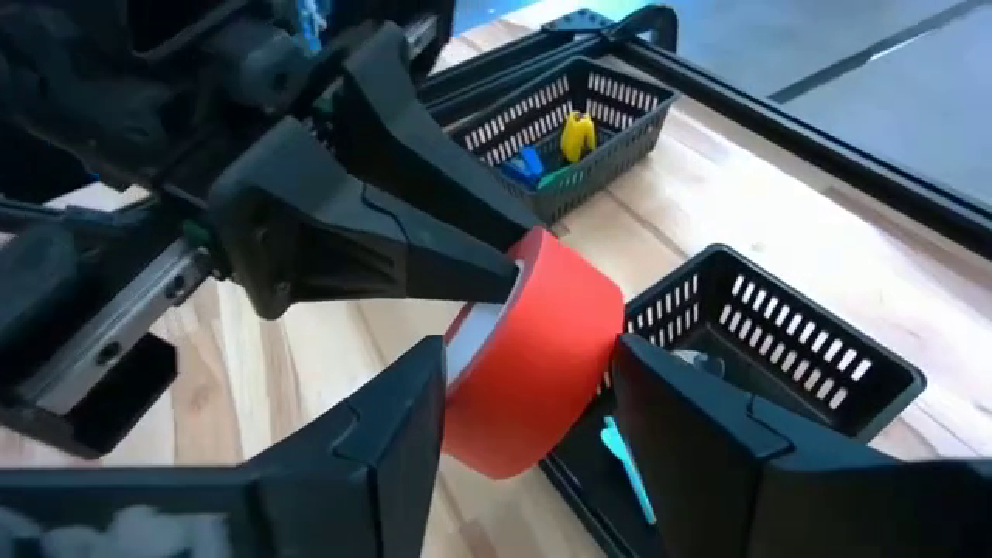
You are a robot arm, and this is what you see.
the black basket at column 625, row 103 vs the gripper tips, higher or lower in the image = Higher
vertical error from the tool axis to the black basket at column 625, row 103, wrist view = Up: 4.3 centimetres
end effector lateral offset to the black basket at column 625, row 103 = Right: 10.1 centimetres
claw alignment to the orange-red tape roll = Left: 0.3 centimetres, then up: 0.7 centimetres
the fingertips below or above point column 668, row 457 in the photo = Above
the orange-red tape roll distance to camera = 10.2 centimetres
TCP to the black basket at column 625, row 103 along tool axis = 35.9 centimetres
